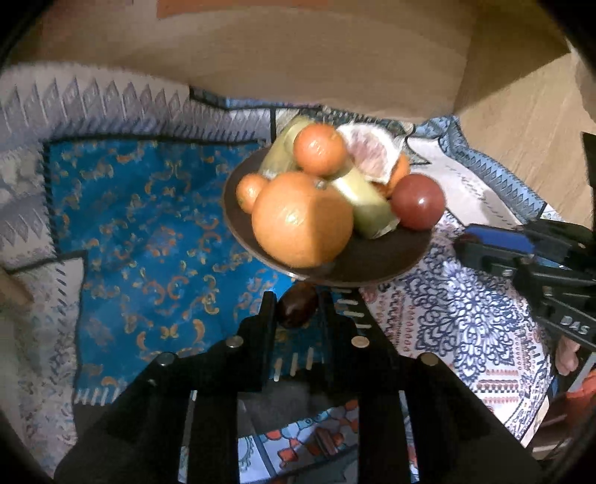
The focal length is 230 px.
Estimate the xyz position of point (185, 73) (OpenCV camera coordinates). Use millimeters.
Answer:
(-134, -198, 194)

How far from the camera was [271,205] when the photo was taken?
5.01 inches

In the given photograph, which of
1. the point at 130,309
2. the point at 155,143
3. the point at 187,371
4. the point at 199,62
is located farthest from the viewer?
the point at 199,62

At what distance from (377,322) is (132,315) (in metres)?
0.18

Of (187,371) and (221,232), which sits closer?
(187,371)

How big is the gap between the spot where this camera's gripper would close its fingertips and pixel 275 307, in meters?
0.03

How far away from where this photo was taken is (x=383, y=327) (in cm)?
14.1

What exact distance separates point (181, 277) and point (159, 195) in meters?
0.09

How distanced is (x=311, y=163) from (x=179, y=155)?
135mm

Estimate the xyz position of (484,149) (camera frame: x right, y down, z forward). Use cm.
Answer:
(35.6, -17.4, 30.4)

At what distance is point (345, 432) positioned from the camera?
0.09m

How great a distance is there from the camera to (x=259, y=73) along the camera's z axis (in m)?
0.23

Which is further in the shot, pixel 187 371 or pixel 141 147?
pixel 141 147

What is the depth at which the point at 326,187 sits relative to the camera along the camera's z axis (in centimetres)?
14.1

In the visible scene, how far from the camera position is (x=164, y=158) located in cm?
17.0

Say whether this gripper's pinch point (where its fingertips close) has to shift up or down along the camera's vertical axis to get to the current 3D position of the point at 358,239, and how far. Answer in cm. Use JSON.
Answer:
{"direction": "up", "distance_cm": 3.5}

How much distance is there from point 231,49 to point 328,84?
14.2cm

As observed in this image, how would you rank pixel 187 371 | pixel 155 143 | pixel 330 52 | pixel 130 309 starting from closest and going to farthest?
pixel 187 371 → pixel 130 309 → pixel 155 143 → pixel 330 52

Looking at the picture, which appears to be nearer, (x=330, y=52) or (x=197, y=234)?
(x=197, y=234)

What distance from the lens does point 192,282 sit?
153mm

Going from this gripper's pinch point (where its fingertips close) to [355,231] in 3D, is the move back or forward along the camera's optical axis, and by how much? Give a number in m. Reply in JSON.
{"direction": "forward", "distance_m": 0.053}

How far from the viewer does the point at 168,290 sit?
0.479ft

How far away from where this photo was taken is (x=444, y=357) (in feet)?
0.40

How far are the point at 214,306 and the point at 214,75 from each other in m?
0.26

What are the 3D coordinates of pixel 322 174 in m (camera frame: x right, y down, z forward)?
(0.016, -0.043, 0.146)

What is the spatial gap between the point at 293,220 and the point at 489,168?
42.6 cm

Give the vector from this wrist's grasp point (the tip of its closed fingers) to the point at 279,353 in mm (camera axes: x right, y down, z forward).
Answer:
(-11, 33, -5)
